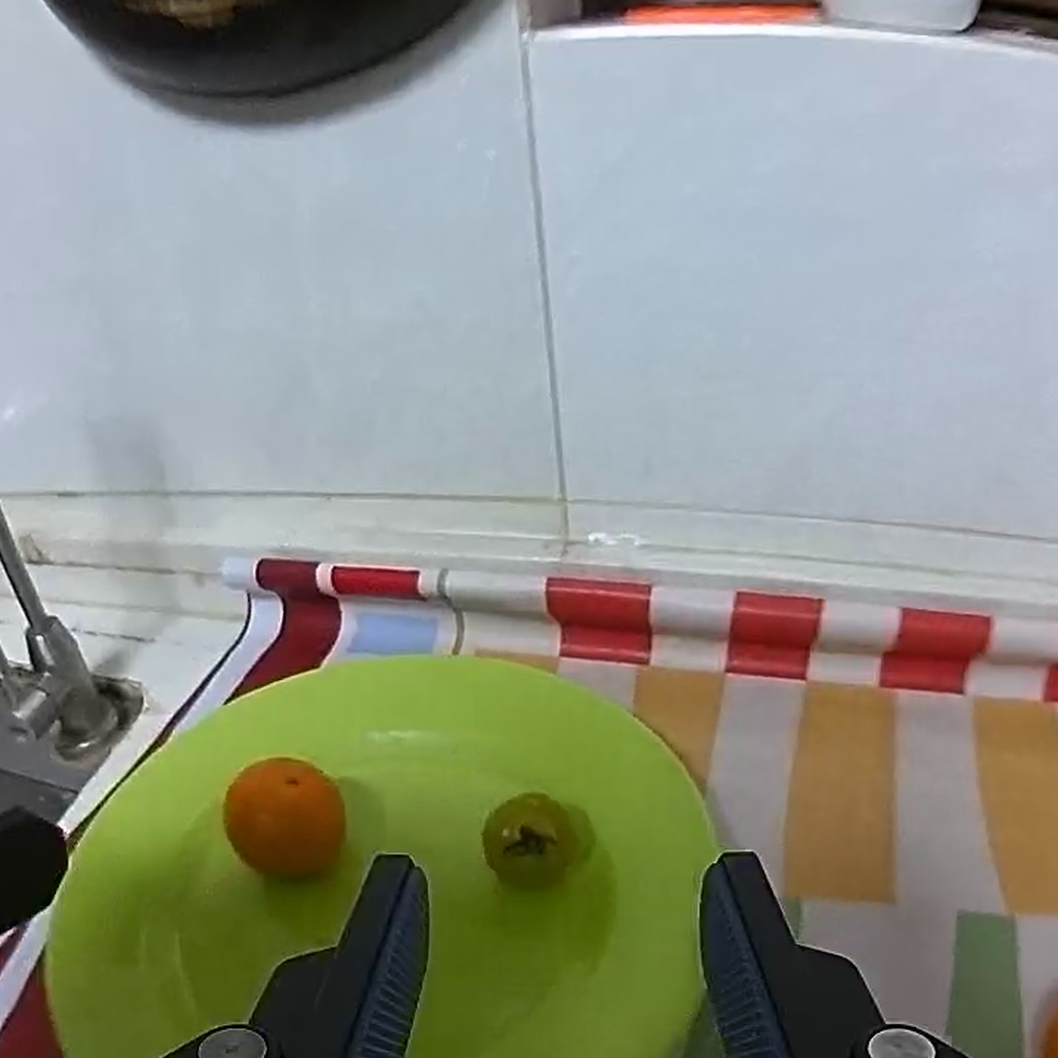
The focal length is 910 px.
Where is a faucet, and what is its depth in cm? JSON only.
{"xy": [53, 701], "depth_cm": 35.6}
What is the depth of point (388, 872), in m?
0.112
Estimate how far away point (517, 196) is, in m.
0.292
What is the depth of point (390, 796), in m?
0.316
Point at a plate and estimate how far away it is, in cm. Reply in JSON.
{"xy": [554, 1001], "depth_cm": 24.3}
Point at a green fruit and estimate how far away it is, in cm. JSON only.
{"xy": [530, 834], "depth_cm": 27.0}
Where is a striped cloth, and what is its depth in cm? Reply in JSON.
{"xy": [973, 794], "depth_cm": 30.0}
